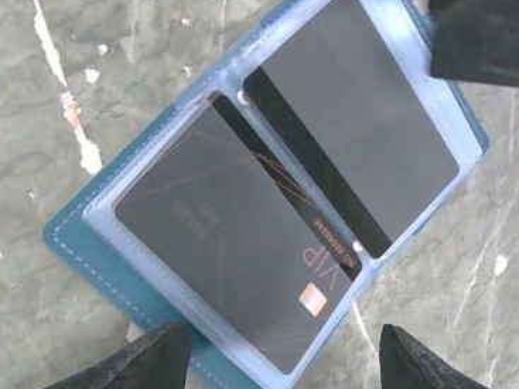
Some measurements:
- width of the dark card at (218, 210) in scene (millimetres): 51
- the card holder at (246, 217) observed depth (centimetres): 19
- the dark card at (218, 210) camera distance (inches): 7
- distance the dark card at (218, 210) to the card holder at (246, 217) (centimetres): 1
